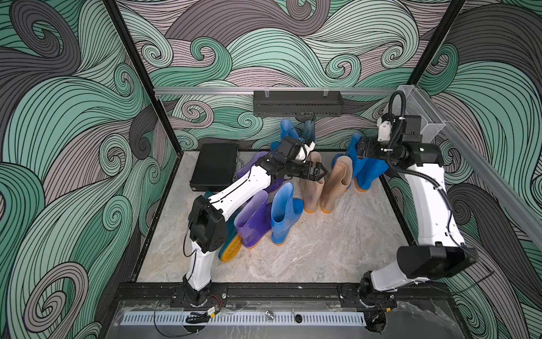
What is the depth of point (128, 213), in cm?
84.3
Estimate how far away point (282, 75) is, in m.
0.93
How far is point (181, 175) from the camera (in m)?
1.12
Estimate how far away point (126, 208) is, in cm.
82.6
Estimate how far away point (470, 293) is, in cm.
68.6
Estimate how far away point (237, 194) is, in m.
0.53
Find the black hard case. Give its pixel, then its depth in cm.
(216, 164), 109.8 cm
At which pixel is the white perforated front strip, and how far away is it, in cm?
(306, 318), 71.0 cm
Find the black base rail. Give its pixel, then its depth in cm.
(128, 295), 75.9 cm
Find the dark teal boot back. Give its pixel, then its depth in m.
(309, 133), 1.036 m
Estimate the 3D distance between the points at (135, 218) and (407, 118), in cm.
105.3
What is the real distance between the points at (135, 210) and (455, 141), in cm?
126.0
